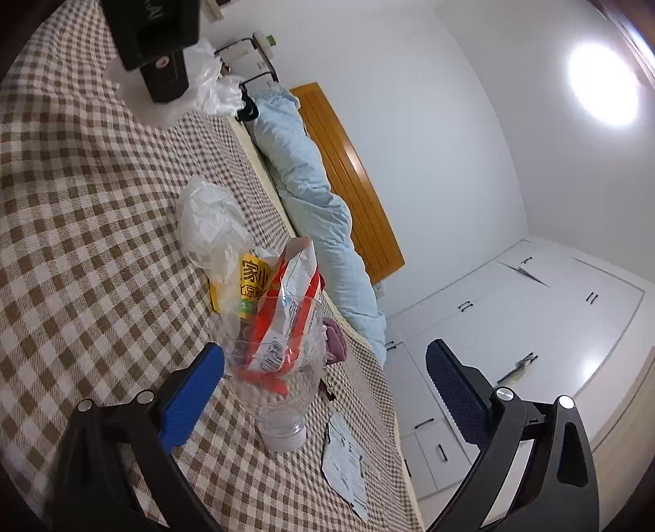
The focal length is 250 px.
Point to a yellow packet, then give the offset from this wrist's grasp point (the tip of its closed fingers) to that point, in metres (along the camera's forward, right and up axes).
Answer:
(252, 282), offset (0.082, -0.064, 0.026)

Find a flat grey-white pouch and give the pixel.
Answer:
(344, 463)

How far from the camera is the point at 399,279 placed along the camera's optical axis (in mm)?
2251

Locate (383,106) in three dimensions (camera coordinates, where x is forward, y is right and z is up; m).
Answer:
(1.773, 0.487, 1.395)

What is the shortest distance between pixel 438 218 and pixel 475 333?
42.49 inches

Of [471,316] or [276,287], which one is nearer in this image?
[276,287]

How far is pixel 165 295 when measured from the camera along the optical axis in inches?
4.79

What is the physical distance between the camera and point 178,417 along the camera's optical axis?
0.202 ft

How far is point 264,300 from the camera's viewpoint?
0.640 ft

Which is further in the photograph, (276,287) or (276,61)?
(276,61)

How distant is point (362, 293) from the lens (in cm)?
98.5

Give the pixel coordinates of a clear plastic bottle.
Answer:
(283, 413)

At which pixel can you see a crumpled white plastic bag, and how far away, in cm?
(209, 229), 15.3 cm

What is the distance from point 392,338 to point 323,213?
150.4 centimetres

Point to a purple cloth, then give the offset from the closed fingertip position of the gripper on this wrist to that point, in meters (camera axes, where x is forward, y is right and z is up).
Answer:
(336, 340), offset (0.274, 0.016, -0.077)

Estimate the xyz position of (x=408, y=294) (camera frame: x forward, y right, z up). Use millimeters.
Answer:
(2307, 787, -225)

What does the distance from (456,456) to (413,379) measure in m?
0.69

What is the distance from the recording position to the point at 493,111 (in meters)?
1.80

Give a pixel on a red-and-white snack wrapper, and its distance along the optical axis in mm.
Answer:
[287,311], 197 mm

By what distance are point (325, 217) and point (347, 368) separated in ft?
1.79

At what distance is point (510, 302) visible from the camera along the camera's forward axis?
1.62 meters

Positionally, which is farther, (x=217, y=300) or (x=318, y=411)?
(x=318, y=411)

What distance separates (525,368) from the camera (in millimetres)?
1062
